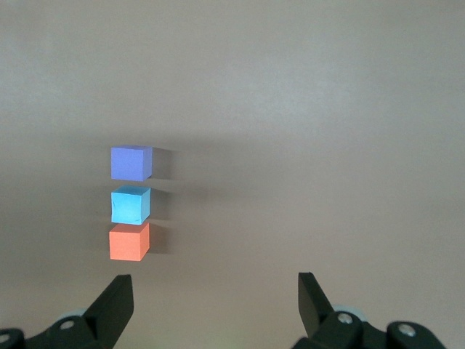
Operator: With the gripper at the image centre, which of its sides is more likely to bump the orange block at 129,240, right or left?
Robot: left
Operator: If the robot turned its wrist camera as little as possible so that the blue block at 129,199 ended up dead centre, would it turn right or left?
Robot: left
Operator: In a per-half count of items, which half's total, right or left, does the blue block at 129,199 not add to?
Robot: right
